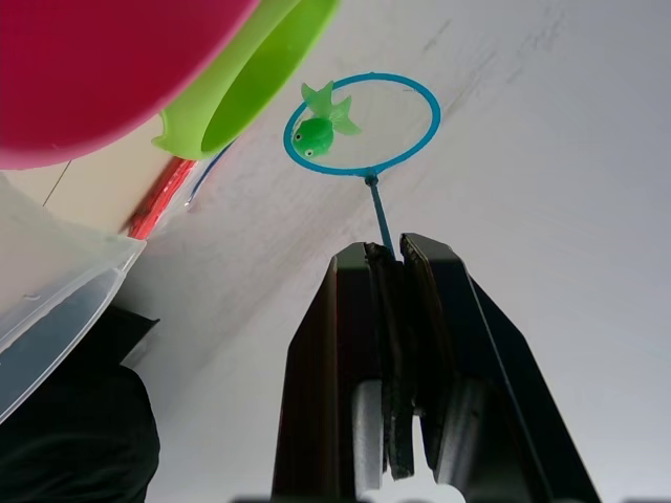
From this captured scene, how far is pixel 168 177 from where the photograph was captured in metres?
0.47

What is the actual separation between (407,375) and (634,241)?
2.259ft

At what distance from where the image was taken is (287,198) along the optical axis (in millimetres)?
727

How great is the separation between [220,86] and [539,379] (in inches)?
5.48

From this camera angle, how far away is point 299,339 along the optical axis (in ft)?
0.22

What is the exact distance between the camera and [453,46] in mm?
586

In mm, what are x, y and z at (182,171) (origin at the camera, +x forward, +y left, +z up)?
(475, 178, 89)

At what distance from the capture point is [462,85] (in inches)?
23.53

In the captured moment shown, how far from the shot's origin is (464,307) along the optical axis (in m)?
0.07

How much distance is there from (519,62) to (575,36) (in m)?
0.08

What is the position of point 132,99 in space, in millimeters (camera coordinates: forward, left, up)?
(111, 56, 41)

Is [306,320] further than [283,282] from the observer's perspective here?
No

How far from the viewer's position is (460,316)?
0.06 m

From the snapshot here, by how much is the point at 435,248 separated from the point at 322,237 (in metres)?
0.67

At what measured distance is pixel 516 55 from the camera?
0.58 m

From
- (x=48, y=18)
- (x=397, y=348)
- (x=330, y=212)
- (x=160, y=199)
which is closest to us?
(x=397, y=348)

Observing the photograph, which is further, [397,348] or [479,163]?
[479,163]
